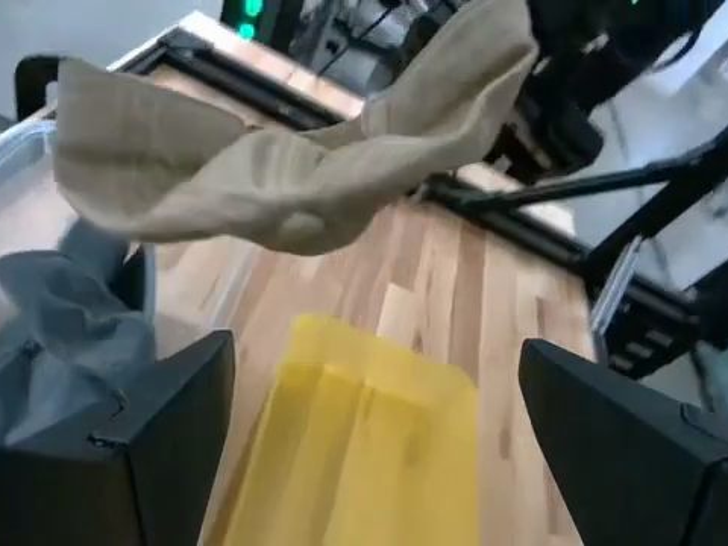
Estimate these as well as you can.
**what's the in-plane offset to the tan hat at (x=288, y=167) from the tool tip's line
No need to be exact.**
left 3 cm; up 3 cm

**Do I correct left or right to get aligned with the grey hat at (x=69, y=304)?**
left

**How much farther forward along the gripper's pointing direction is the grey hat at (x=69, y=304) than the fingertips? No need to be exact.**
14 cm

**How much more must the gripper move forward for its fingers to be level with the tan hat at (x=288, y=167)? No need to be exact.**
9 cm

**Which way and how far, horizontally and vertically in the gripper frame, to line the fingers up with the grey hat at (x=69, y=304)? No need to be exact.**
left 16 cm; down 4 cm

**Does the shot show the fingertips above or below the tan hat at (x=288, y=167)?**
below

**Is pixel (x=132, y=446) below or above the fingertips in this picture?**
below

